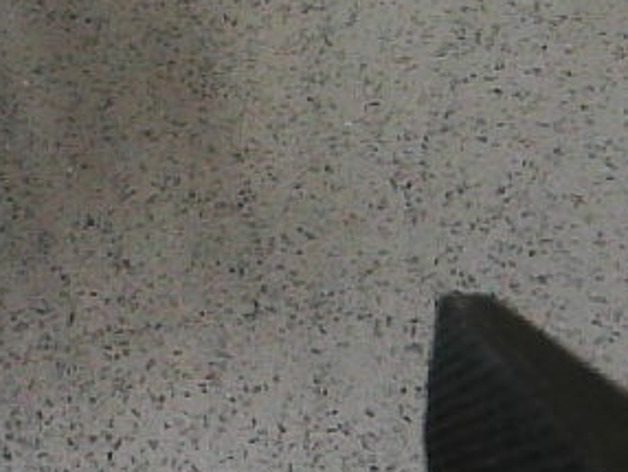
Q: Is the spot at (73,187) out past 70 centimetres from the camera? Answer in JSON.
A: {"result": false}
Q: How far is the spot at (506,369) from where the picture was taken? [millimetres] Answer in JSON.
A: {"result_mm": 100}
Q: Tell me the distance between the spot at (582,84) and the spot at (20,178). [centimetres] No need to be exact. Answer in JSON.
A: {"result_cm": 20}
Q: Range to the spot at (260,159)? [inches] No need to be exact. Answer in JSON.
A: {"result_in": 15}
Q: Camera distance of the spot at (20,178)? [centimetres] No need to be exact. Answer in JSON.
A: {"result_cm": 37}
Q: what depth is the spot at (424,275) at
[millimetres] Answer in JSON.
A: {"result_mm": 353}
